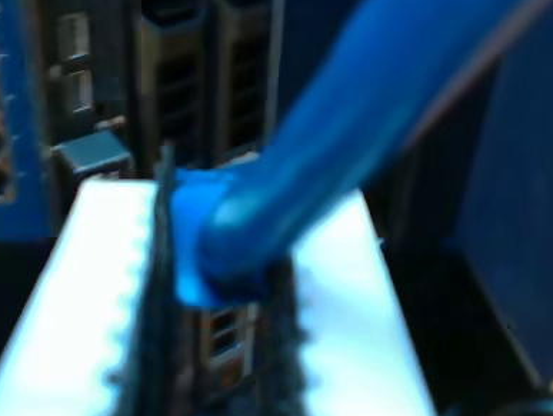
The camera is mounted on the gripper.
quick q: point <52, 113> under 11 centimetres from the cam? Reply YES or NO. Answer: NO
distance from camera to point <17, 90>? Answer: About 25.1 centimetres from the camera.
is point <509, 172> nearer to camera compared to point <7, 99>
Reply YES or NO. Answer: NO
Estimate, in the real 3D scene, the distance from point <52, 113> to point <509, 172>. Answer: 24.1 centimetres
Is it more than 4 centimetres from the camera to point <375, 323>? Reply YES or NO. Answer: YES
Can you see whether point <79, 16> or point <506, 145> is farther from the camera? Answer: Farther: point <506, 145>
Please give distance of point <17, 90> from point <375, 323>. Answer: They're about 19.5 centimetres apart.
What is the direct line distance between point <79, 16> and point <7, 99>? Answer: It comes to 3.2 centimetres.
